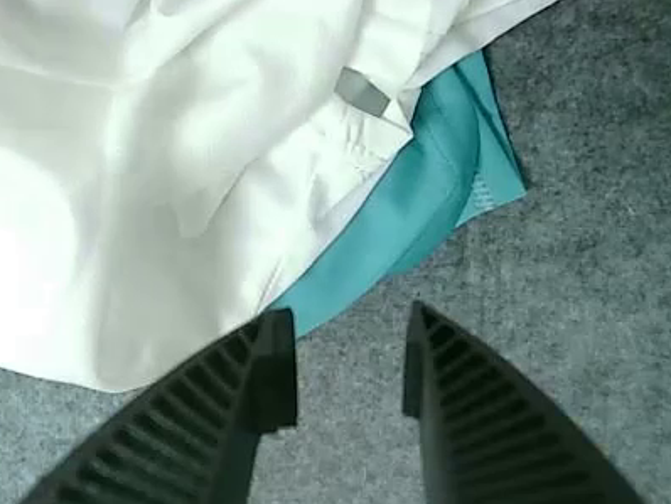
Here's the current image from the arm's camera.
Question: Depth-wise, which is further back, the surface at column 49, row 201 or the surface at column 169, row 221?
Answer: the surface at column 169, row 221

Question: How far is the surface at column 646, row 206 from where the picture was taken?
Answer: 0.262 m

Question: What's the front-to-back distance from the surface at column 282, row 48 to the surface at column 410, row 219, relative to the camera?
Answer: 0.033 m

